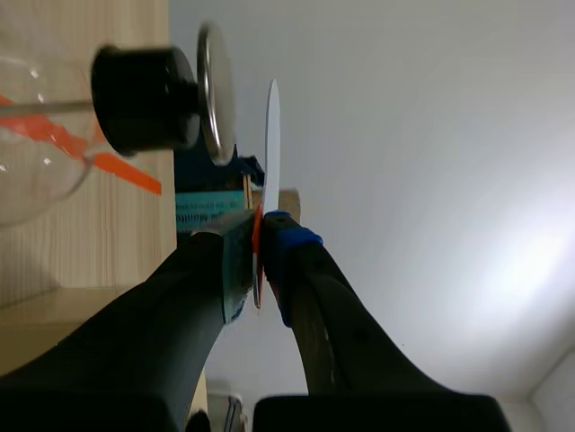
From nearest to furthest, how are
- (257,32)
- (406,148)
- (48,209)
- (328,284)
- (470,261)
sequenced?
(328,284) → (48,209) → (257,32) → (406,148) → (470,261)

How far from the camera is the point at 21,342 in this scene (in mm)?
173

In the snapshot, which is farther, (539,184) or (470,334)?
(470,334)

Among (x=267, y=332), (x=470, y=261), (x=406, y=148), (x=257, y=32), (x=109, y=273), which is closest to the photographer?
(x=109, y=273)

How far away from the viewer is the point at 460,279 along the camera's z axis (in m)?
1.449

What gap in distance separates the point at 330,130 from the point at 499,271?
0.951m

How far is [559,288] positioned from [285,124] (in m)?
1.385

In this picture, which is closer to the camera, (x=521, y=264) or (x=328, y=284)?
(x=328, y=284)

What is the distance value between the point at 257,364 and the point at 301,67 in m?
1.459

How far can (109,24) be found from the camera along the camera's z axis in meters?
0.375

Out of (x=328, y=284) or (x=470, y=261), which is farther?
(x=470, y=261)

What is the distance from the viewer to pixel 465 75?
0.952 meters

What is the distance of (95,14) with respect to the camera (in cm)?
34.8

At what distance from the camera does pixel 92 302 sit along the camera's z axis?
21.2 cm

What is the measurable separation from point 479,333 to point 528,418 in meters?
0.886

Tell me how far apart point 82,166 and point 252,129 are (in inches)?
29.38

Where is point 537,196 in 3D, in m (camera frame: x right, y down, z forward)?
(0.835, -0.059, 1.186)

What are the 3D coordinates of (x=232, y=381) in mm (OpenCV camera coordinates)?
(-329, 900, 1882)

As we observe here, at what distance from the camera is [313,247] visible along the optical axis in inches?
3.89

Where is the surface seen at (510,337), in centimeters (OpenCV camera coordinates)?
(108.6, 61.9, 173.4)

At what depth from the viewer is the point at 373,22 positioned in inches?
34.51

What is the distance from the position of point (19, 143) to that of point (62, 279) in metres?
0.106

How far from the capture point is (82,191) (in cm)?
30.6
